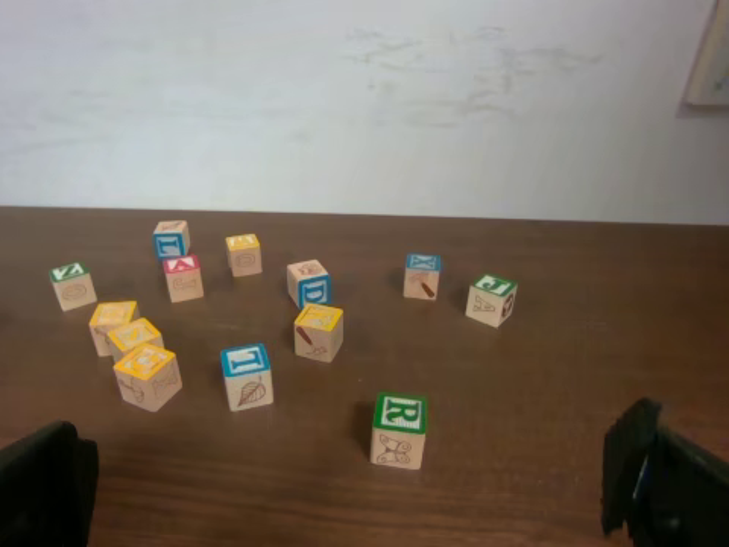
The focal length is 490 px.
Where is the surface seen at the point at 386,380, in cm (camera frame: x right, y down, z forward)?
(1.6, 7.9, 36.9)

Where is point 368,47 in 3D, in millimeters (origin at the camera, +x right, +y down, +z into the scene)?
(3, -251, 548)

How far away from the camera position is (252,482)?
28.5cm

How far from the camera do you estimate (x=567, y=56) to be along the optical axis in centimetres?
56.6

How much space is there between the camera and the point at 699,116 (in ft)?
1.981

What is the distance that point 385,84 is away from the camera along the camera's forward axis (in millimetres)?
567

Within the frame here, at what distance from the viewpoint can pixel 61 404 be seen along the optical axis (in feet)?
1.079

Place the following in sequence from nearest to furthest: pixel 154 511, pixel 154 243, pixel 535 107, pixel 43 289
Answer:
pixel 154 511 < pixel 43 289 < pixel 154 243 < pixel 535 107

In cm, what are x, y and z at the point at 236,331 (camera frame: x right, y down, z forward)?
(-10.9, 4.9, 41.0)

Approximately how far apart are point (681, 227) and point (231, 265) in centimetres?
55.2

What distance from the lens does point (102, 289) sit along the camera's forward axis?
0.459 metres

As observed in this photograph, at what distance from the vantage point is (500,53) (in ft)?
1.833

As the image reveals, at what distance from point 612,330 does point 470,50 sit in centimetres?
33.2

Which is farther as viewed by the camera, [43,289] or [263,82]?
[263,82]

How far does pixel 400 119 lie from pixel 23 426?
1.575 ft

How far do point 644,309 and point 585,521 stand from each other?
0.260 m

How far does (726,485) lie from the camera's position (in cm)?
7.0

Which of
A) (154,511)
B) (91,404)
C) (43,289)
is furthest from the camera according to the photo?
(43,289)

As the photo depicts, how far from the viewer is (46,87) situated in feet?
1.846

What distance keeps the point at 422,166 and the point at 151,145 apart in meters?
0.341

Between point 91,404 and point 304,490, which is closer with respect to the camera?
point 304,490

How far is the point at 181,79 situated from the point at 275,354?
368 millimetres

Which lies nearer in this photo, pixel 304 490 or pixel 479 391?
pixel 304 490
